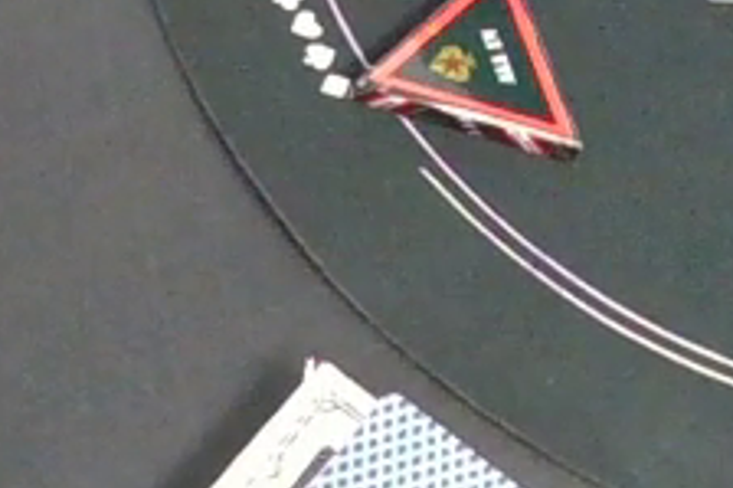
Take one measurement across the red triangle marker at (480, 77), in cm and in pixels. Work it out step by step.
True size ≈ 4.9 cm
Edge pixels: (396, 112), (545, 52)
Apparent size = √((545 - 396)² + (112 - 52)²) = 161 px
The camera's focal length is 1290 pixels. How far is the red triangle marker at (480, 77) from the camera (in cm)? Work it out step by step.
Depth = focal length · true size / apparent size = 1290 · 4.9 / 161 = 39.3 cm
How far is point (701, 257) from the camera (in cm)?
37.8
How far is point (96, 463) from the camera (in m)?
0.340
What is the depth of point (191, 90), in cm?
37.6
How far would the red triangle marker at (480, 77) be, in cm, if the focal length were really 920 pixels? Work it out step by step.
Depth = focal length · true size / apparent size = 920 · 4.9 / 161 = 28.0 cm
